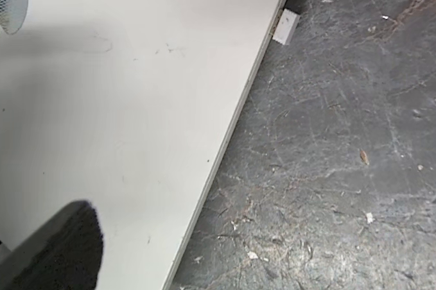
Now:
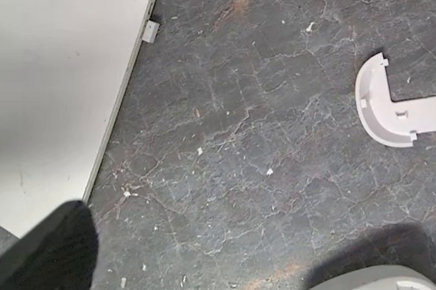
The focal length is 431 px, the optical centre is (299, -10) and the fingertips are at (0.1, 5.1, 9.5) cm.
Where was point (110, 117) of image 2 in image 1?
[226, 146]
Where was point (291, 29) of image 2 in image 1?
out of view
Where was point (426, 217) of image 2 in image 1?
out of view
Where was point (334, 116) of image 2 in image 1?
out of view
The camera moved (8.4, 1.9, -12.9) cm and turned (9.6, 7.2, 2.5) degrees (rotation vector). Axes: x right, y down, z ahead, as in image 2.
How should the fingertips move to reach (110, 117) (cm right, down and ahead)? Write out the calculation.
In image 1: (226, 146)
Lens distortion: small
Corrected for the turn = (226, 146) rotated by (-9.6, -7.2, -2.5) degrees = (170, 245)
Shift in y = 245 - 117 = 128 px
Pixels from centre = 245 - (-10) = 255 px
Depth = (focal length * move down - pixels from centre * move ahead) / shift = (431 * 1.9 - 255 * (-12.9)) / 128 = (818.9 - (-3289.5)) / 128 = 4108.4 / 128 = 32.1 cm
Right of the camera ~ -14.0 cm
Down from the camera ~ 8.9 cm
Offset = (right, down, depth) - fingertips = (-14.0, 8.9, 32.1) - (0.1, 5.1, 9.5) = (-14.1, 3.8, 22.6) cm
Would the fingertips close on that exact spot? no
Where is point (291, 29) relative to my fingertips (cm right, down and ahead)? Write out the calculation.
In image 1: out of view, so can't triangulate
Depth ~ 30.5 cm
Right of the camera ~ -0.6 cm
Down from the camera ~ 2.6 cm
Offset = (right, down, depth) - fingertips = (-0.6, 2.6, 30.5) - (0.1, 5.1, 9.5) = (-0.7, -2.5, 21.0) cm
Would the fingertips close on that exact spot? no
